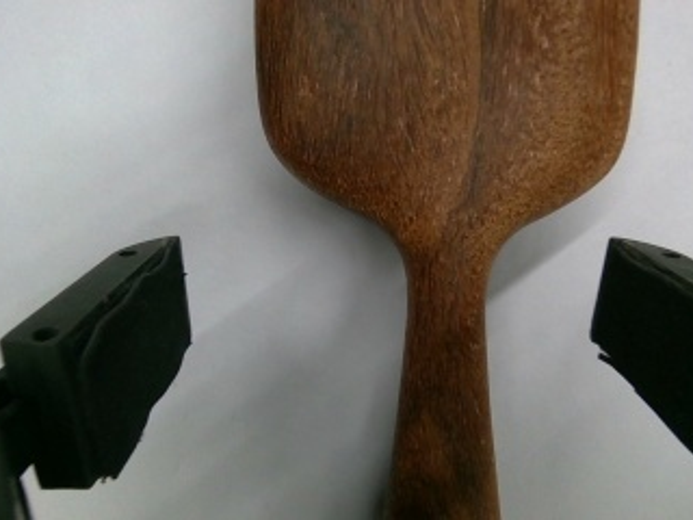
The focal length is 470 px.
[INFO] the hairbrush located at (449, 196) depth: 0.093 m
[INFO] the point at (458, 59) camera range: 0.090 m
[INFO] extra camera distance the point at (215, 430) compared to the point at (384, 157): 0.029 m
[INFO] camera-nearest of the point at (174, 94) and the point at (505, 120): the point at (505, 120)
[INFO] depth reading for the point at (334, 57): 0.092 m
